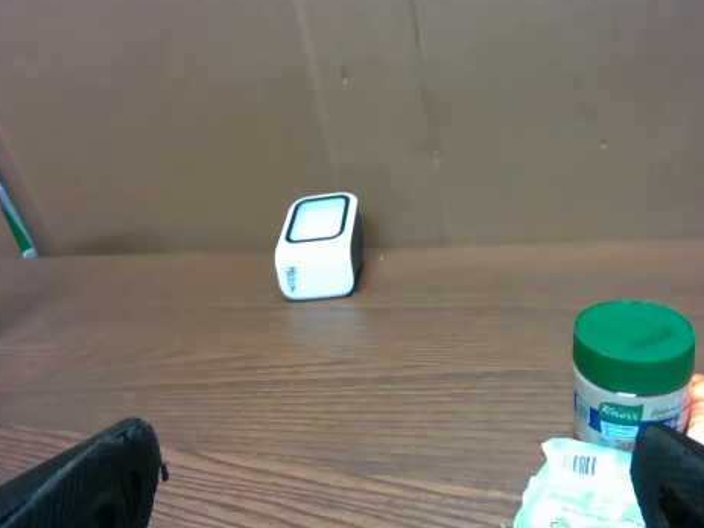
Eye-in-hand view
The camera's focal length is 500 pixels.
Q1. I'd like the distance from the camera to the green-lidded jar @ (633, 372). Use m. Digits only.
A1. 0.251

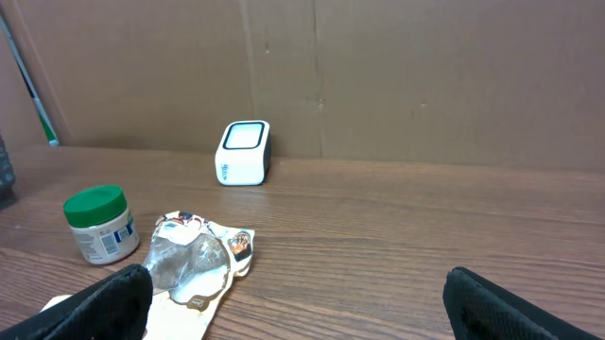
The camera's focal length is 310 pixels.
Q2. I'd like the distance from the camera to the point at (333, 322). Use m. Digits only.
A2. 0.297

